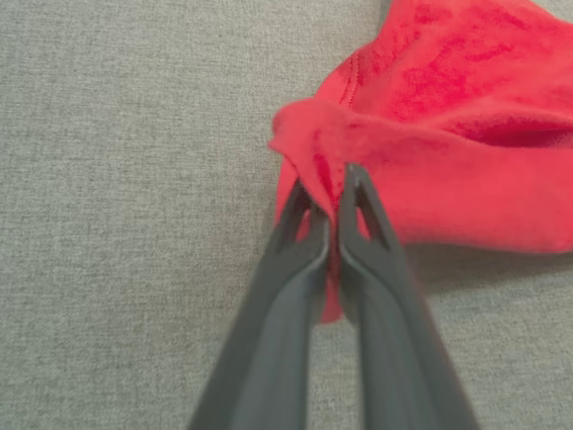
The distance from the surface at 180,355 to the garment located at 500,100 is 6.7in.
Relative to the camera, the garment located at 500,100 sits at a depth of 8.3in.
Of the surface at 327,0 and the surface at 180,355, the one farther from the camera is the surface at 327,0.
